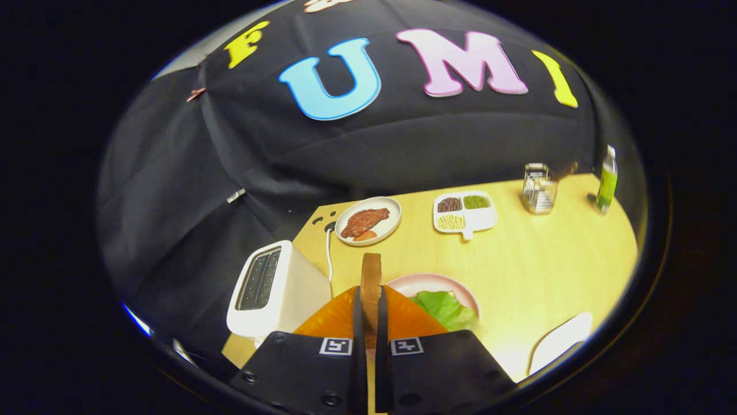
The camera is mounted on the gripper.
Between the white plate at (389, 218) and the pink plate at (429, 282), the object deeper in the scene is the white plate.
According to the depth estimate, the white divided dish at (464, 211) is 44.3 cm from the camera.
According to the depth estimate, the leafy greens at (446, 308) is 24.0 cm from the camera.
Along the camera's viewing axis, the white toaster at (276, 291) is 21.5 cm out.
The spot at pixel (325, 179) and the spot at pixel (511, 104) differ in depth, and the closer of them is the spot at pixel (511, 104).
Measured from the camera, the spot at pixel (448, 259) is 36.5 cm away.
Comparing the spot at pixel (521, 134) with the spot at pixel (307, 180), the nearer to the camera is the spot at pixel (521, 134).
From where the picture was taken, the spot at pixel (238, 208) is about 76.5 cm away.
